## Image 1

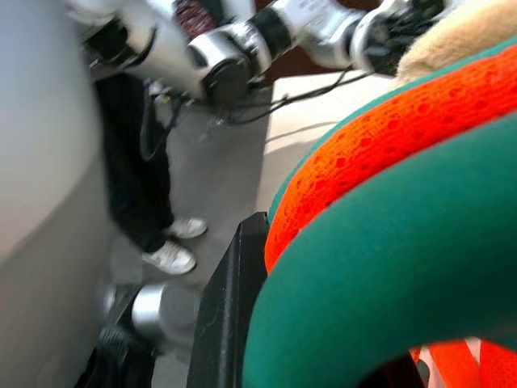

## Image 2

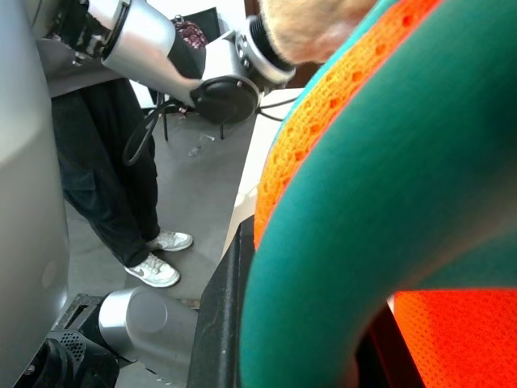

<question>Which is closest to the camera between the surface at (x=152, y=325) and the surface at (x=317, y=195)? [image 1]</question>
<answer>The surface at (x=317, y=195).</answer>
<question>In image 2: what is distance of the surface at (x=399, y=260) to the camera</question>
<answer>2.0 inches.</answer>
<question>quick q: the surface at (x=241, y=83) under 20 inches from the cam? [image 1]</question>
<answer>Yes.</answer>
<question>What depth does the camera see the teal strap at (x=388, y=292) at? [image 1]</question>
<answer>2.0 inches.</answer>
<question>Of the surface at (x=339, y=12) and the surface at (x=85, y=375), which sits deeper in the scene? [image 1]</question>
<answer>The surface at (x=339, y=12).</answer>
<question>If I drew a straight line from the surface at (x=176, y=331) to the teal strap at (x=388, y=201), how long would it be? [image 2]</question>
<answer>16.5 inches.</answer>
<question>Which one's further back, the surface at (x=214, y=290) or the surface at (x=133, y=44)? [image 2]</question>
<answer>The surface at (x=133, y=44).</answer>
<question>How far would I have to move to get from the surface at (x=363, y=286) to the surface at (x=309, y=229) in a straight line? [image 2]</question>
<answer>0.5 inches.</answer>
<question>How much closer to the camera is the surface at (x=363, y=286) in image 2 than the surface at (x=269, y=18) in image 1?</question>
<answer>12.7 inches.</answer>
